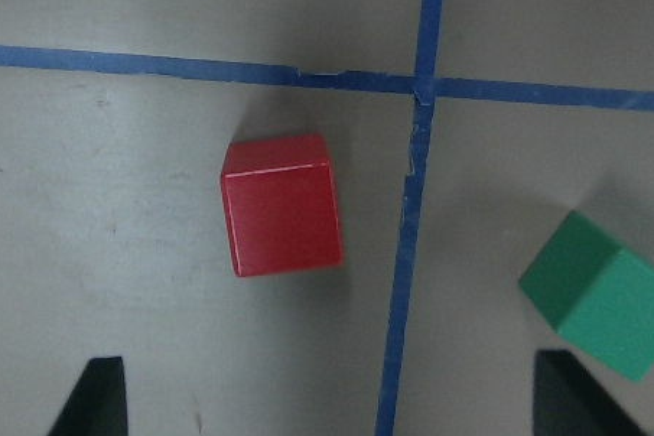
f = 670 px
Prompt: To bring the red block near (x=276, y=182) to the green block near (x=612, y=305), is the motion to the right or to the left in the image?
Response: Right

Prompt: Within the camera frame, is the red block near (x=276, y=182) situated up or down from the green block near (x=612, y=305)?
Response: Up

